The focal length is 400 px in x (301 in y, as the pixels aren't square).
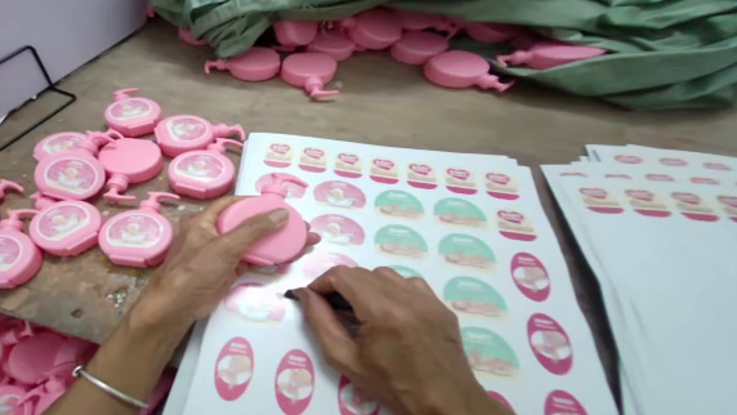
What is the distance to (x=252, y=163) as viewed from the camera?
1.262 feet

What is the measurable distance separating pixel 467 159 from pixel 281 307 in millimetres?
268

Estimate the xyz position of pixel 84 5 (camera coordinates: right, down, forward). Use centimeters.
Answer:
(-36.6, -38.2, 44.2)

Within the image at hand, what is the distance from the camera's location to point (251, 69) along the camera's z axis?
49.2 centimetres

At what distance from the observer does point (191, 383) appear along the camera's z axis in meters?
0.259

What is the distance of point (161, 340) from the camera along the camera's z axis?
0.778ft

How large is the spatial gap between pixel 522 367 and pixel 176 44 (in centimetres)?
58.6

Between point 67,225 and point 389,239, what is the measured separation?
0.913 ft

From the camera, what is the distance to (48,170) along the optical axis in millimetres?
290

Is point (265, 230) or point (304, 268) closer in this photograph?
point (265, 230)

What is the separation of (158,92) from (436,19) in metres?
0.387

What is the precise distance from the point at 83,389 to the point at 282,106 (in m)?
0.428

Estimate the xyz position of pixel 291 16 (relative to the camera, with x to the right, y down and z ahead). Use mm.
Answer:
(-77, -299, 469)

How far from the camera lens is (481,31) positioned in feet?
2.043

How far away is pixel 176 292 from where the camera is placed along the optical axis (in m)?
0.233

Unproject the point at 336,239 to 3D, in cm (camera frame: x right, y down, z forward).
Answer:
(-2.5, 3.6, 36.4)

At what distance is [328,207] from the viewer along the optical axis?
38.0cm

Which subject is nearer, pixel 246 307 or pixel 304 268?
pixel 246 307

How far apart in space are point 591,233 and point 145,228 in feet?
1.249

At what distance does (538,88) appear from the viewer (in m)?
0.616
